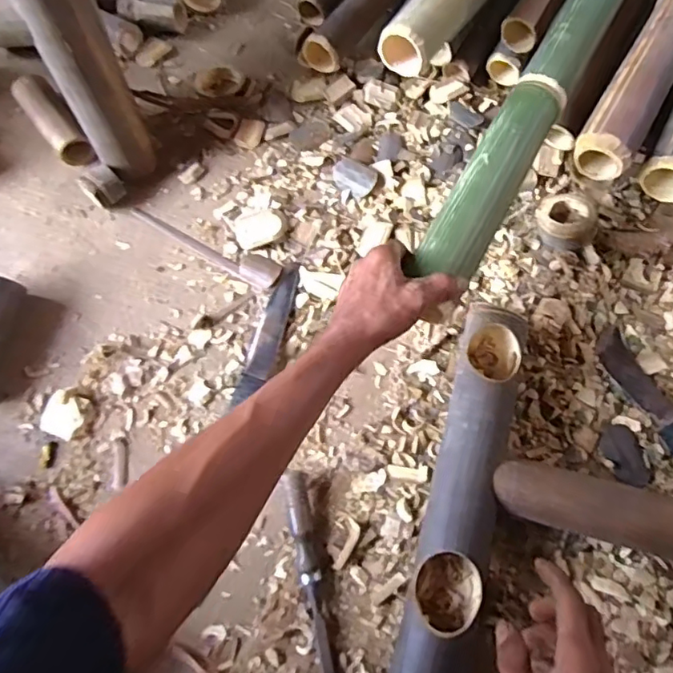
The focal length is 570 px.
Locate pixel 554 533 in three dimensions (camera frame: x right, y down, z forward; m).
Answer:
(0.238, 0.207, 0.635)

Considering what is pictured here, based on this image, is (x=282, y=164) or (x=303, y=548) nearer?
(x=303, y=548)

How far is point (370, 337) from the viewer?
48.5cm

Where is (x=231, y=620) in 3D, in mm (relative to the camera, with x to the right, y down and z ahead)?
(-101, 278, 647)

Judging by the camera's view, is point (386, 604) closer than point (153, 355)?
Yes

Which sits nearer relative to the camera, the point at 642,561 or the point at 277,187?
the point at 642,561

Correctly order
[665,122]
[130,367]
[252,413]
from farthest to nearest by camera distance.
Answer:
[130,367] → [665,122] → [252,413]

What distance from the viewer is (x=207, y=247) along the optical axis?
77.8cm

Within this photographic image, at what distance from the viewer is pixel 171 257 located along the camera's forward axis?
77.4 centimetres

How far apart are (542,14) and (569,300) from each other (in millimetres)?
392

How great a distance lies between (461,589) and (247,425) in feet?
1.071

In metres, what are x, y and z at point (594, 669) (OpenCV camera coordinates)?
(0.185, 0.230, 0.428)

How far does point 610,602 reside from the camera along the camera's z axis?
607 millimetres

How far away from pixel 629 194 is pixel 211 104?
62.9 centimetres

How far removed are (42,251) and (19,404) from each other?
202 mm

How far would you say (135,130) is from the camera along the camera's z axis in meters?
0.756

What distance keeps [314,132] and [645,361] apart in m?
0.552

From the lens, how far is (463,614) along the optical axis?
1.971 feet

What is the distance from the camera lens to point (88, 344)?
747 mm

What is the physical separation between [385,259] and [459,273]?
0.084 metres

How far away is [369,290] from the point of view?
507mm

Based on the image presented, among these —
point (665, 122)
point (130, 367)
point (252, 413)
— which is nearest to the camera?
point (252, 413)

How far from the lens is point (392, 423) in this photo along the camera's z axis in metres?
0.682
